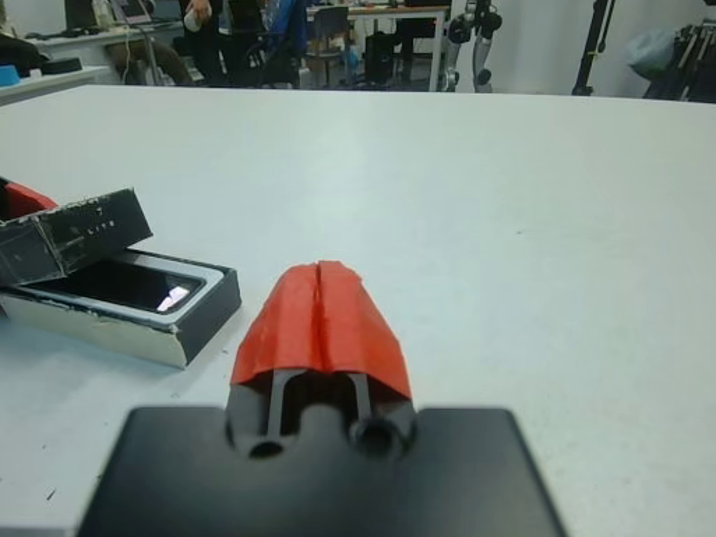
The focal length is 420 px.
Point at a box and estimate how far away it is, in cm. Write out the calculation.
Pixel: (126, 304)
Opposite edges: (33, 285), (225, 321)
Apparent size = sqrt((225 - 33)^2 + (321 - 285)^2) = 195 px
True size: about 9.0 cm
Distance from the camera = focal length * true size / apparent size = 420 * 9.0 / 195 = 19.4 cm
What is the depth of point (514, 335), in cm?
18.0
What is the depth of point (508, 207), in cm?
28.4
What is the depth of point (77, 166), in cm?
40.6
